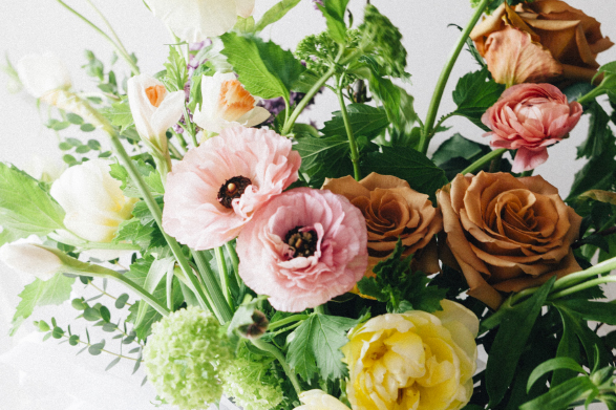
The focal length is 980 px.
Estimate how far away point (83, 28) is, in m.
0.711
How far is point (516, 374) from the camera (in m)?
0.459
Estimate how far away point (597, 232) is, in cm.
46.8
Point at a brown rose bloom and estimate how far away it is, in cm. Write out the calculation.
Pixel: (551, 35)
Opposite edges: (482, 17), (609, 48)
Apparent span = √((609 − 482)² + (48 − 17)²) = 131 px
Actual span ≈ 6.6 cm
Distance from the camera = focal length × actual span ÷ apparent span = 980 × 6.6 ÷ 131 = 49.4 cm
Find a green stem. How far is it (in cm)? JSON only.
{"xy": [462, 43], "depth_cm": 49.6}
